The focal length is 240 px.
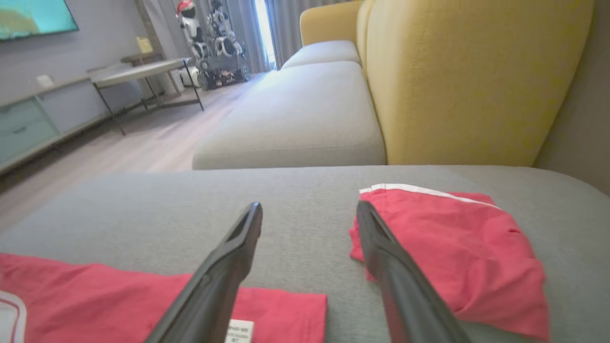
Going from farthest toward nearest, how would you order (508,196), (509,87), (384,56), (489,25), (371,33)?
(371,33), (384,56), (509,87), (489,25), (508,196)

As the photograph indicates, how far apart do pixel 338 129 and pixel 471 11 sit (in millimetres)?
347

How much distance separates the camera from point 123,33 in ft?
8.493

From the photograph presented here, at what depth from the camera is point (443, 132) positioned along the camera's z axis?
1.570ft

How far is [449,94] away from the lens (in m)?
0.433

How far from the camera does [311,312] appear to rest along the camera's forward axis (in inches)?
7.89

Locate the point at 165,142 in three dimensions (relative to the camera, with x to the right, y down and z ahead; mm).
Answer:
(-1047, -356, 1737)

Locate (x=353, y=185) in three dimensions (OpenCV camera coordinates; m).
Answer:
(0.076, -0.008, 0.375)

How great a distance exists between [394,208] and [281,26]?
3705mm

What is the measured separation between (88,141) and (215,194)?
8.198 ft

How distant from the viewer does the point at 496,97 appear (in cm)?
42.0

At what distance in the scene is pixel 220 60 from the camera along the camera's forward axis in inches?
119.68

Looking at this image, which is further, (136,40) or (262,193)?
(136,40)

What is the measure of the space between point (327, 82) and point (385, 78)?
1.454ft

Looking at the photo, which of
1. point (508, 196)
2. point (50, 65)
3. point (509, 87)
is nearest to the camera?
point (508, 196)

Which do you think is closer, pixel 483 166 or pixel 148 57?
pixel 483 166

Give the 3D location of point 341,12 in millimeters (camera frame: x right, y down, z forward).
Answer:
(358, -1754, 2278)

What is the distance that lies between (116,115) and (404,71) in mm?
2752

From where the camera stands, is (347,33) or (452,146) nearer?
(452,146)

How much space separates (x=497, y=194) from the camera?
0.329m

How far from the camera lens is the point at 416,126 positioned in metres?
0.491

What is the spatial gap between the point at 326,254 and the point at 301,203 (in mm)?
101

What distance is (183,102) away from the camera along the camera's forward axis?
2229 mm
